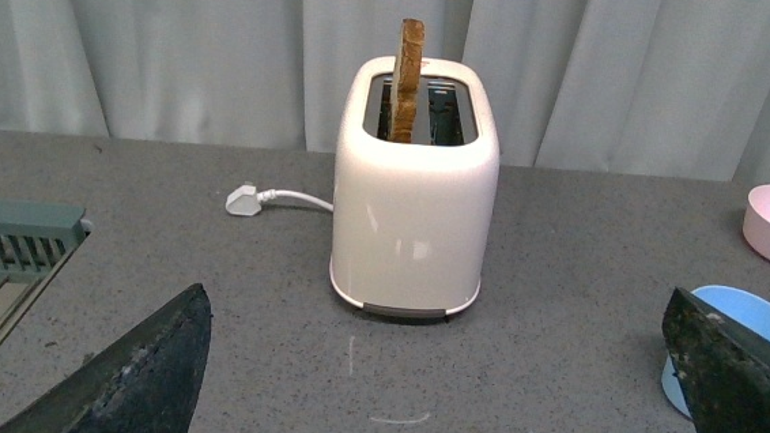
[request] Specify the displacement of the fingertips to the blue cup, resolved along the gripper's left-right, up-down and forward-back axes. [centimeters] Roughly is fine.
[reply] 26 centimeters right; 20 centimeters down; 23 centimeters forward
